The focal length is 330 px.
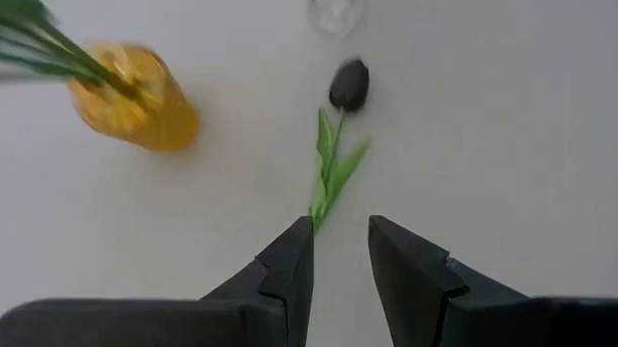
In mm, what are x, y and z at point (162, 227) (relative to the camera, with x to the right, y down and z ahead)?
(-133, 49, 295)

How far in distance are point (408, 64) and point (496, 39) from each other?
0.091 meters

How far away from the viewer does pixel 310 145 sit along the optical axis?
12.00 inches

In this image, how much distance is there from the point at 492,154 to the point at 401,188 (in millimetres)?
90

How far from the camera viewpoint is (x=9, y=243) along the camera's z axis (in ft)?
0.976

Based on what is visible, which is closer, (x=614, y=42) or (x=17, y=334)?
(x=17, y=334)

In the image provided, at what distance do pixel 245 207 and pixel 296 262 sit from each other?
0.753ft

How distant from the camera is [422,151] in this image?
0.980 ft

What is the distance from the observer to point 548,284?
271 mm

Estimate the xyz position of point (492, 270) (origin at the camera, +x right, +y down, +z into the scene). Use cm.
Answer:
(15.7, 8.3, 27.5)

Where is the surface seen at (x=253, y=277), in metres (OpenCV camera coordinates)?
(-0.011, 0.021, 0.066)

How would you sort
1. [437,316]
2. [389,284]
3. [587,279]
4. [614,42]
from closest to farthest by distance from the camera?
[437,316]
[389,284]
[587,279]
[614,42]

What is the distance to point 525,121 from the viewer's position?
0.986 feet

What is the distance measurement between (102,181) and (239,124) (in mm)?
140

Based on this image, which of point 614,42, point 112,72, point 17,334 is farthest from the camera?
point 614,42

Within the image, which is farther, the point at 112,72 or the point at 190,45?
the point at 190,45

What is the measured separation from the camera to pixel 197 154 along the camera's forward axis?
1.011 ft

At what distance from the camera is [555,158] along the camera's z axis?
29.3 cm

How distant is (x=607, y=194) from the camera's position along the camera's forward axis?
0.933 ft

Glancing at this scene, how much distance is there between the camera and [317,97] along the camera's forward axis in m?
0.315

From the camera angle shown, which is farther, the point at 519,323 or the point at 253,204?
the point at 253,204

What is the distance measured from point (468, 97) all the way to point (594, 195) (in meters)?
0.139

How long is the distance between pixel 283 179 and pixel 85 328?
26.4 cm
